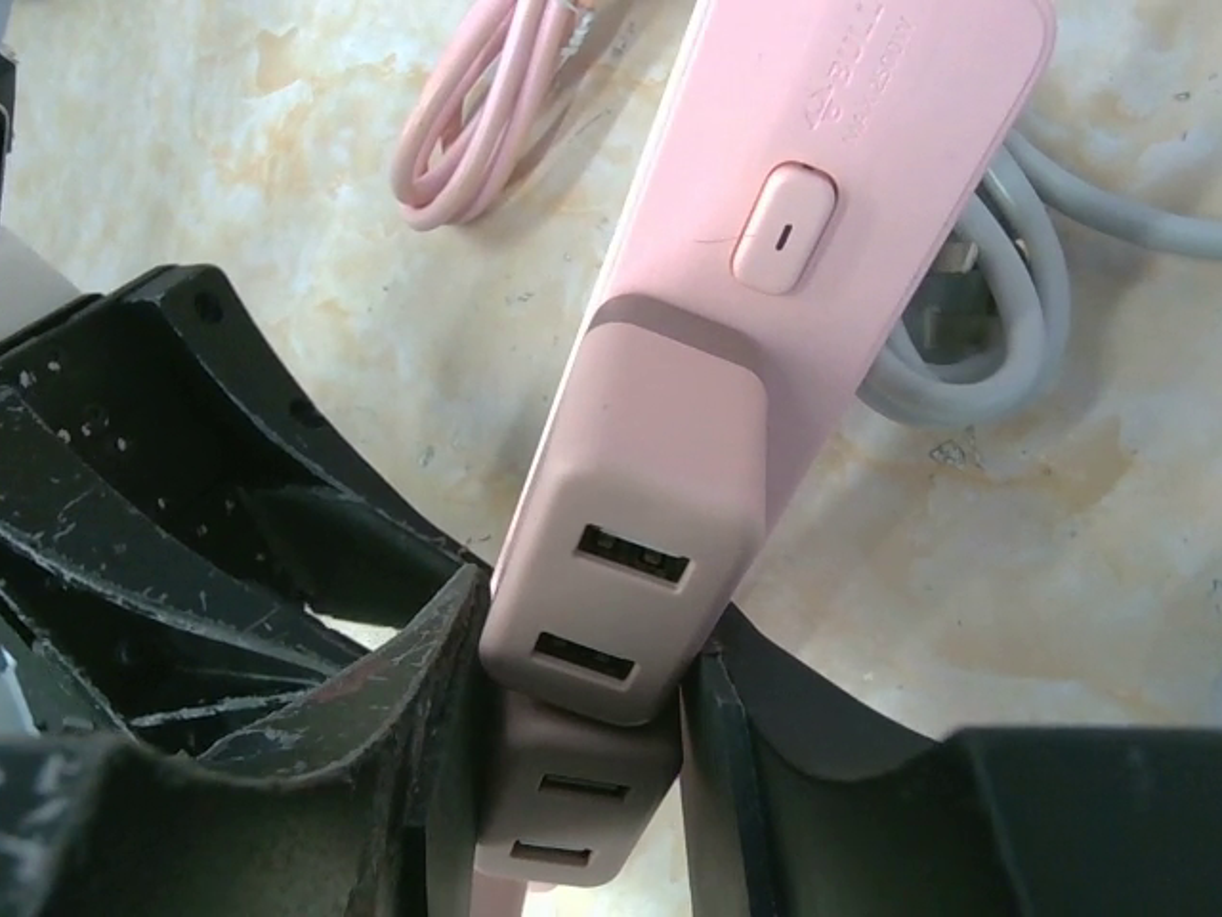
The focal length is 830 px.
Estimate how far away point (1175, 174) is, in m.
0.16
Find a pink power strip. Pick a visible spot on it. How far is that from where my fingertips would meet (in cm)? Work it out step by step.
Where the fingertips would meet: pixel (591, 578), depth ≈ 14.9 cm
Pink power strip: pixel (846, 100), depth ≈ 9.2 cm
Ahead = object depth - fingertip depth = 9.2 - 14.9 = -5.7 cm
Right of the fingertips ≈ 3.0 cm
Down from the fingertips ≈ -6.1 cm
Distance = sqrt(ahead^2 + right^2 + down^2) = sqrt((-5.7)^2 + 3.0^2 + (-6.1)^2) = 8.9 cm
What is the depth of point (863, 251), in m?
0.10
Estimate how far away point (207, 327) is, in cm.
19.1
